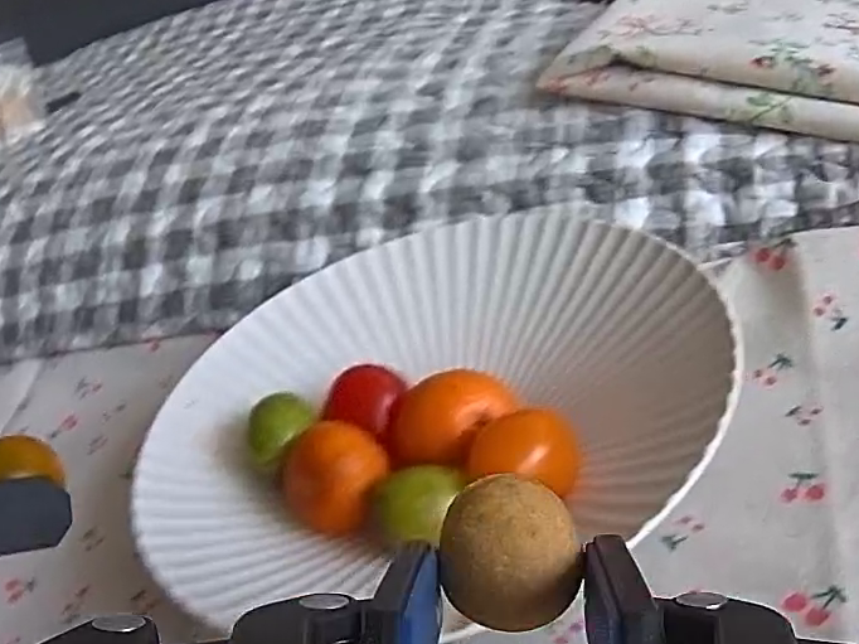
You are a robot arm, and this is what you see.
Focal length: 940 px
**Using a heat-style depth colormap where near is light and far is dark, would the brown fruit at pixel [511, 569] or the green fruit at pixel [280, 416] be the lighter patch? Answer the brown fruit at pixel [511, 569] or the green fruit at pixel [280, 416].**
The brown fruit

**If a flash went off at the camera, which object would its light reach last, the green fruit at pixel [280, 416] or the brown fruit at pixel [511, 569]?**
The green fruit

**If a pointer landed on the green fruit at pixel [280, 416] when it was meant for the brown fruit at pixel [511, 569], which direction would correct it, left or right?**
Right

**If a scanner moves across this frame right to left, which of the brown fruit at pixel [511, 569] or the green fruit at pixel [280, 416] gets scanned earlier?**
The brown fruit

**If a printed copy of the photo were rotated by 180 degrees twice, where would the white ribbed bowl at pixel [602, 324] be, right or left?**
Right

